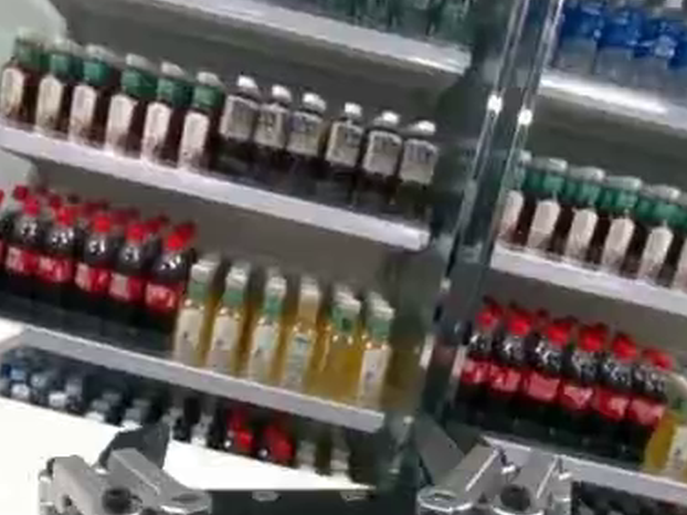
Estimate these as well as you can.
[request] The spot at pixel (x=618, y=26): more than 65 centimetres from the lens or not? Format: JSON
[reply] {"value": true}
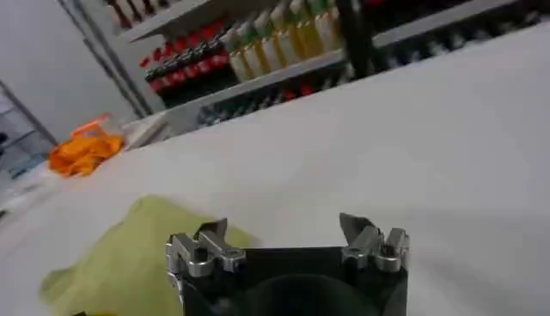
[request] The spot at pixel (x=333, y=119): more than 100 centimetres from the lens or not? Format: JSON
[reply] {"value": false}
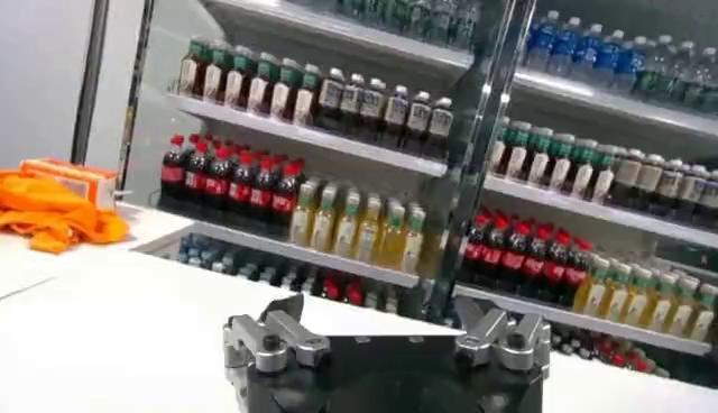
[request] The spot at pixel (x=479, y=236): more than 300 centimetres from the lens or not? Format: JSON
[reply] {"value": false}
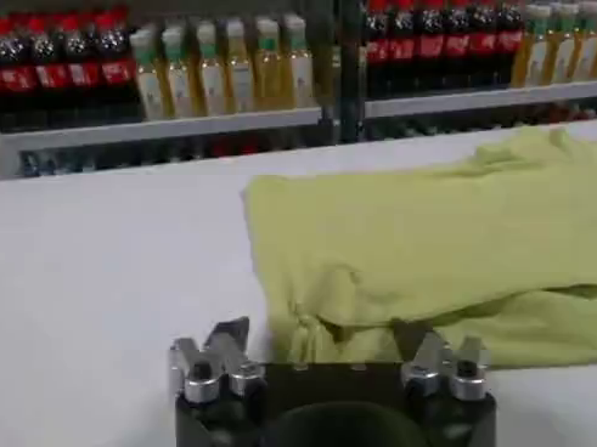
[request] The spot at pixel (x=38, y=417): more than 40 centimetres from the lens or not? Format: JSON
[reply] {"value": false}
